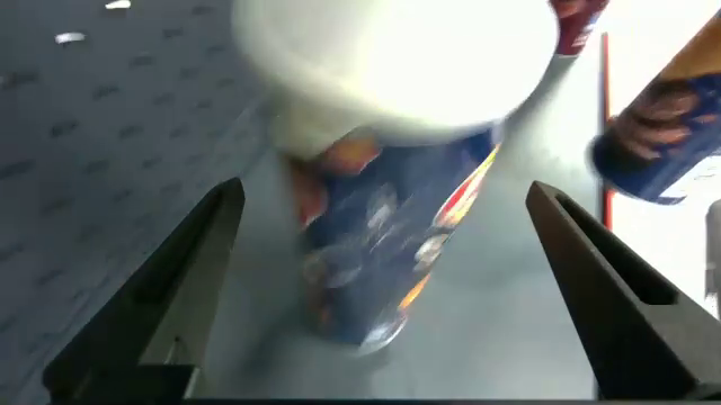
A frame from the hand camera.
Q1. How far back from the lens is the spot at 364,313?
A: 0.04 m B: 0.08 m C: 0.17 m D: 0.02 m
A1. C

Q2. Depth of the spot at 694,168 from the viewer?
A: 0.13 m B: 0.21 m
A2. B

Q3. From this vantage point, how far off is the spot at 348,215?
A: 0.05 m B: 0.50 m C: 0.23 m D: 0.11 m
A3. D

Q4. How much greater is the camera distance to the spot at 512,161 than to the spot at 603,285?
A: 0.02 m B: 0.22 m C: 0.10 m D: 0.05 m
A4. B

Q5. How far into the scene is the spot at 140,86, counting from the camera?
A: 0.10 m B: 0.18 m C: 0.34 m D: 0.05 m
A5. B

